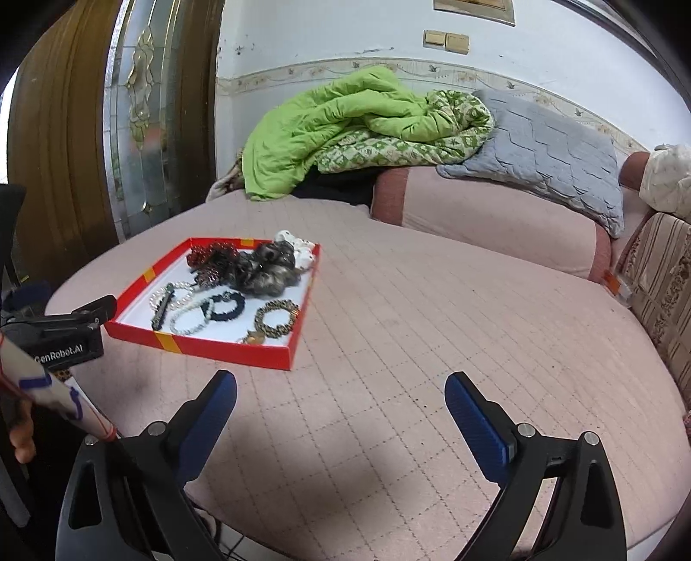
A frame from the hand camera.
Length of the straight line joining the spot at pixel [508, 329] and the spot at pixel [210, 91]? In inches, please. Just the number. 56.5
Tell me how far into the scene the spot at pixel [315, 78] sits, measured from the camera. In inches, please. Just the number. 32.2
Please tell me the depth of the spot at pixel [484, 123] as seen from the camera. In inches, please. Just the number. 21.2
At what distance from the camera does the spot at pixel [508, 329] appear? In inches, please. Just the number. 13.3
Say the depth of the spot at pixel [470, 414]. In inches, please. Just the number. 3.3
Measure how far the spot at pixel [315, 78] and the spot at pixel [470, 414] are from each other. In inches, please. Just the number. 47.7
